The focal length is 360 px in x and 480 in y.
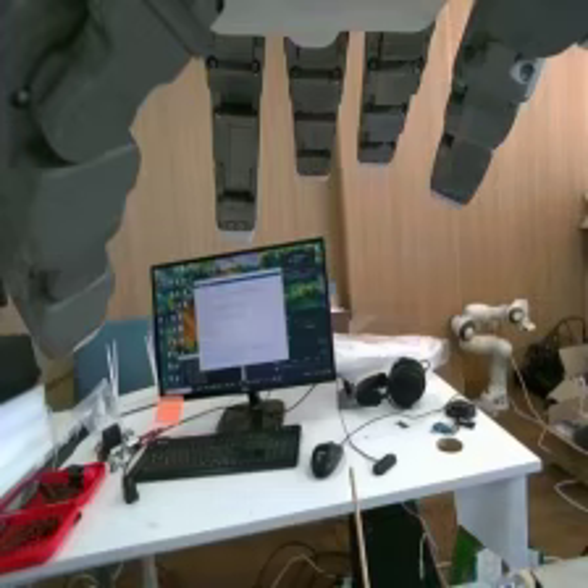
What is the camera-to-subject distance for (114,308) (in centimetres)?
279.4

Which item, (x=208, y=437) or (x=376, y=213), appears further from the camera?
(x=376, y=213)

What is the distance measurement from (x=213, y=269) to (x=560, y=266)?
2958 millimetres

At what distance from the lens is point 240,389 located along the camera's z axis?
1.068 meters

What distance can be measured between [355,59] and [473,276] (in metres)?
1.518

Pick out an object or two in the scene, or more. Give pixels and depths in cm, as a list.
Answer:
- white desk (321, 492): 76.4 cm
- monitor (242, 321): 107.2 cm
- keyboard (219, 455): 91.7 cm
- mouse (326, 458): 81.9 cm

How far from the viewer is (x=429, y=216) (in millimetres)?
2658

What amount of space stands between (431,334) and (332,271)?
2.749 ft

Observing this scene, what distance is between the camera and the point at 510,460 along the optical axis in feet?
2.514

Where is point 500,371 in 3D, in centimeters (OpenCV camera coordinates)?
(144.8, 42.4, 255.7)

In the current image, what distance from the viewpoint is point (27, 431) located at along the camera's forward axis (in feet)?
3.792

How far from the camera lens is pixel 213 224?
2.789m

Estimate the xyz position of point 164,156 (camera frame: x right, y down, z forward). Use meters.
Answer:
(-1.021, -0.787, 2.738)

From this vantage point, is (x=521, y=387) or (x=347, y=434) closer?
(x=347, y=434)

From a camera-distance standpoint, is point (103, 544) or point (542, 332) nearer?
point (103, 544)

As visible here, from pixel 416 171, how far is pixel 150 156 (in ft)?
6.532

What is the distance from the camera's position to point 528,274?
2836 mm

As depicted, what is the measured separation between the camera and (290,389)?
1.265 metres
